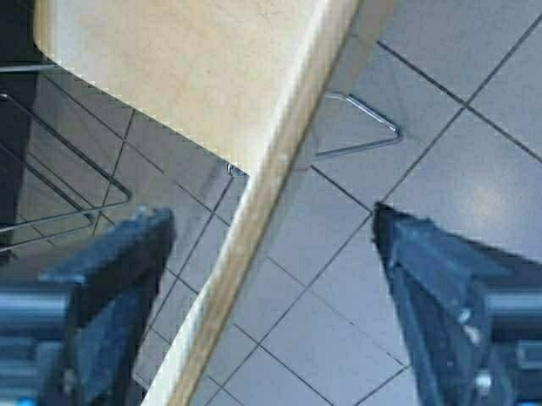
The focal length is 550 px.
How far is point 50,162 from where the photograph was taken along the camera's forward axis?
134.2 cm

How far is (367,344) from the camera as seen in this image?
4.035 ft

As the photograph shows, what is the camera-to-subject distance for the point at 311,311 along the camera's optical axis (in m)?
1.249

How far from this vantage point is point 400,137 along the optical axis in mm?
953

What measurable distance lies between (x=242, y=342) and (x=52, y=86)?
762 millimetres

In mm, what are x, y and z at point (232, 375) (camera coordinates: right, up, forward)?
(-171, -506, 1475)

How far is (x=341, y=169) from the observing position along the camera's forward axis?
3.438 feet

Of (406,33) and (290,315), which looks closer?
(406,33)

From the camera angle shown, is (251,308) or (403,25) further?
(251,308)

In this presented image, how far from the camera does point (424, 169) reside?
0.975 meters

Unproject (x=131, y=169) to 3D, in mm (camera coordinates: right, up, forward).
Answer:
(-372, 43, 1246)

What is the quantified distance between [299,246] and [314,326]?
220 mm

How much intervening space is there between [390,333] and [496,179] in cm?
44.6

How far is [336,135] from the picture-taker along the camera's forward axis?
1.009 metres

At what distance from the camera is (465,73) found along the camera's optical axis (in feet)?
2.810

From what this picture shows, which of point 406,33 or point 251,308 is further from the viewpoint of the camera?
point 251,308

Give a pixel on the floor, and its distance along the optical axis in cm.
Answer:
[474,101], 88.0 cm

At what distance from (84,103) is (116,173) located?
0.176 metres
